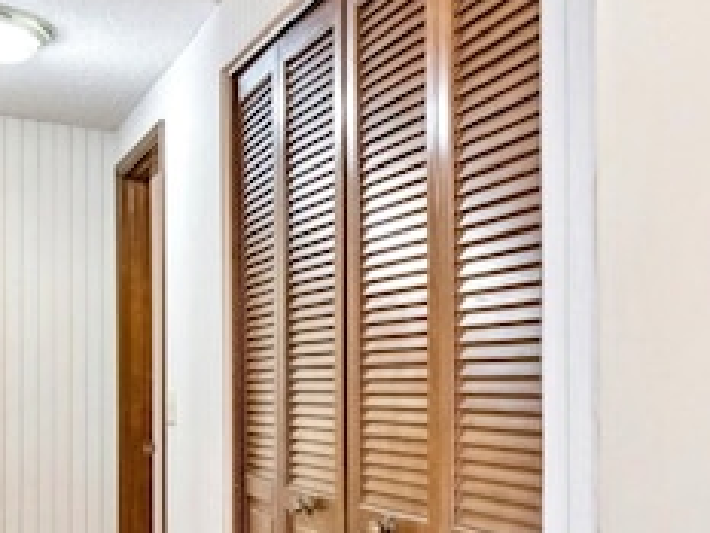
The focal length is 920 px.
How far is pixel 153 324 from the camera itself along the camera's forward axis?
444 cm

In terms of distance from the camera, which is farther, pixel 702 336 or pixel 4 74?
pixel 4 74

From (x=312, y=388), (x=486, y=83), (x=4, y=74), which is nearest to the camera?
(x=486, y=83)

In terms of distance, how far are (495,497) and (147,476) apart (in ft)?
10.4

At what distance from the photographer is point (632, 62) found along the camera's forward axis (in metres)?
1.26

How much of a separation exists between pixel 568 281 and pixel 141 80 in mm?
2796

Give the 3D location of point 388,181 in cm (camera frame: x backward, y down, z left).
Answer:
(-195, -17, -8)

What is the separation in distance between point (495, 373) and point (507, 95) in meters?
0.46

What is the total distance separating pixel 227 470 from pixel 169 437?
0.70 metres

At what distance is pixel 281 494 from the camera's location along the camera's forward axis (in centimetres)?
243

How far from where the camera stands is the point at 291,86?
250 cm

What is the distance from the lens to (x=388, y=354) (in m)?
1.90

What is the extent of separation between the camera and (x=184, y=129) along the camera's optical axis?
11.2 feet

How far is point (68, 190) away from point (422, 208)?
300 cm

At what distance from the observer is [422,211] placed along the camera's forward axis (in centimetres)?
179

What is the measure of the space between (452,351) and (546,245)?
0.38m

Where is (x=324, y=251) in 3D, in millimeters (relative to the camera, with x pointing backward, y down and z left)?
(-2239, -29, 56)

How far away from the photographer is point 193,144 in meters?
3.29

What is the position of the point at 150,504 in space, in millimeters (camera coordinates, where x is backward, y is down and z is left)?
(-4370, 1089, 887)

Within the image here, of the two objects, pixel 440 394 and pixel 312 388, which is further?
pixel 312 388

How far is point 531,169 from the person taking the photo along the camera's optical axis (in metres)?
1.44

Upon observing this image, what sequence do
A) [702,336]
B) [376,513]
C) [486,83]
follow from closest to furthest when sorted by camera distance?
[702,336]
[486,83]
[376,513]

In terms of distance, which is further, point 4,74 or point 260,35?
point 4,74
